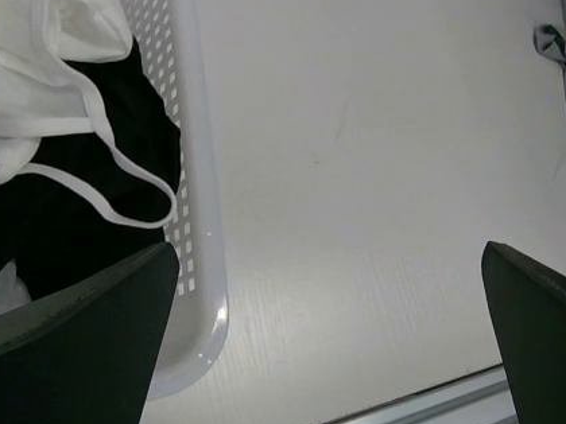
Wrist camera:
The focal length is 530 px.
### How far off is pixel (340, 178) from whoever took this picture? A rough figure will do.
Around 18 inches.

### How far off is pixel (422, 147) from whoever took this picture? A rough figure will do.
Around 20 inches.

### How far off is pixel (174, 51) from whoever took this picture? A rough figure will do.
Around 13 inches.

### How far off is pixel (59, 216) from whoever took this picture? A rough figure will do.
Around 10 inches.

